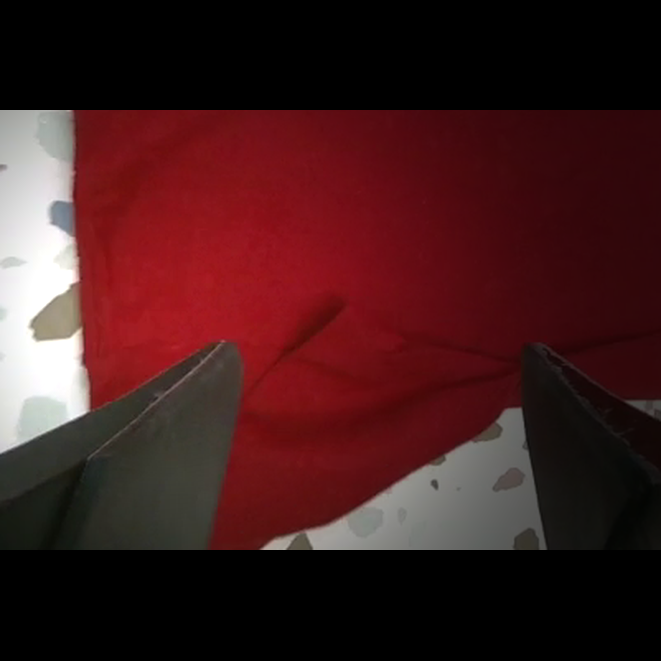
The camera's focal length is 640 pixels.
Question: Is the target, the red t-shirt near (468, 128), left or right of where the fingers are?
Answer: right

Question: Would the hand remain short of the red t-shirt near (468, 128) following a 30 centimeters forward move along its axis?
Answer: No

